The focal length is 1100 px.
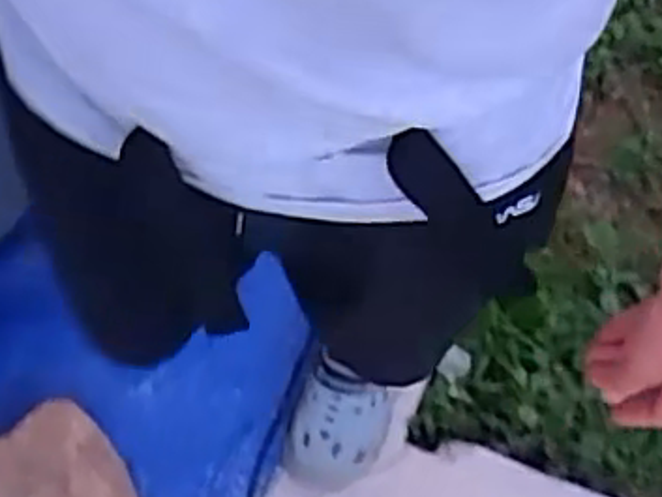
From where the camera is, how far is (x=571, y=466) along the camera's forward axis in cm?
128.0

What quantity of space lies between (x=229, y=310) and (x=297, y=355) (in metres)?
0.630

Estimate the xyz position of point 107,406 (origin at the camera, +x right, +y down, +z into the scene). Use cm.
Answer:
(-26.4, 18.6, 131.4)

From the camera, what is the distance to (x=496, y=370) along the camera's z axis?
51.68 inches

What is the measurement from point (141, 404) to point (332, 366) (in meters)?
0.243

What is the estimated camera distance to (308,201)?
0.598 meters

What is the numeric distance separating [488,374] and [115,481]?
0.451m

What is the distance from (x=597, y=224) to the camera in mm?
1475

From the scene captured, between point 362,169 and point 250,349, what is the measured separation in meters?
0.834

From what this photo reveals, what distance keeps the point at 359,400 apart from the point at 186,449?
0.214 metres

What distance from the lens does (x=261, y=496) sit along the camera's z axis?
4.230ft

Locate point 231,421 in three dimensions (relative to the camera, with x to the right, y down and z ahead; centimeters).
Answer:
(-11.9, 20.5, 132.7)

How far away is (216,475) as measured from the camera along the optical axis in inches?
50.90

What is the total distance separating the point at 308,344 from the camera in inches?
53.70

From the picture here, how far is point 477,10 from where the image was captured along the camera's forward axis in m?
0.363

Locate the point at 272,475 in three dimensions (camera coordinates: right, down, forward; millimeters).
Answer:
(-68, 265, 1301)

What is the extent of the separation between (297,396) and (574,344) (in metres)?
0.338

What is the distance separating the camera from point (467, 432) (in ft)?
4.423
